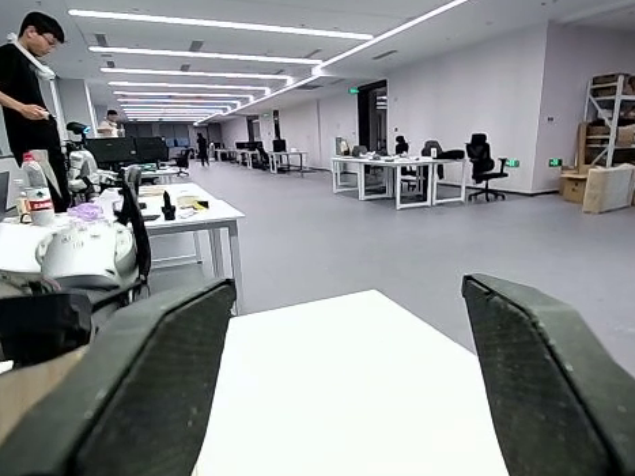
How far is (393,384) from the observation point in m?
0.572

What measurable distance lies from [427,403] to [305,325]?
0.308 meters

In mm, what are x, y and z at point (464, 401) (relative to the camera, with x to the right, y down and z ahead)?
(194, 216, 522)

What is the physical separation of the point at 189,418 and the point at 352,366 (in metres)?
0.577

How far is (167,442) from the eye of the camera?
0.069 meters

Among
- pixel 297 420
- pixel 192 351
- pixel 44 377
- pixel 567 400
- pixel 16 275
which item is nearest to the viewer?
pixel 567 400

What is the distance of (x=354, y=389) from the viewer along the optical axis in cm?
56.5

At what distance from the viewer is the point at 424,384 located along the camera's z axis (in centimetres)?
56.6

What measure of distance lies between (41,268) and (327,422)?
0.366 m

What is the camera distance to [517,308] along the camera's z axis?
72 millimetres

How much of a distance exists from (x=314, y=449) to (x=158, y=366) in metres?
0.450

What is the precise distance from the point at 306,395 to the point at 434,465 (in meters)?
0.201

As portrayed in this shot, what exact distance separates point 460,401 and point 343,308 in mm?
356

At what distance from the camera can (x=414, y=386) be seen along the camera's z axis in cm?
56.1

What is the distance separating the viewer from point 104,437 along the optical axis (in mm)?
56

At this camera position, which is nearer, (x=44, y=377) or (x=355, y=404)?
(x=44, y=377)

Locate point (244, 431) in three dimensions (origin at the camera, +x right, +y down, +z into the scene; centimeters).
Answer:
(-9.0, 23.9, 50.0)

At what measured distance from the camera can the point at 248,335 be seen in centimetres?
75.6

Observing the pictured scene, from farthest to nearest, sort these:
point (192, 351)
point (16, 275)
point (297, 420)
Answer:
point (297, 420), point (16, 275), point (192, 351)

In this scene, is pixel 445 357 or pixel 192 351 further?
pixel 445 357

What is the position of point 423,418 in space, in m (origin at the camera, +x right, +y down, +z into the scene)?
(0.133, 0.225, 0.495)

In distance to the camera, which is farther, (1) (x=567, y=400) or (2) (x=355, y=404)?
(2) (x=355, y=404)

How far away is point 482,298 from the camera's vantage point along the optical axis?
8.8 centimetres
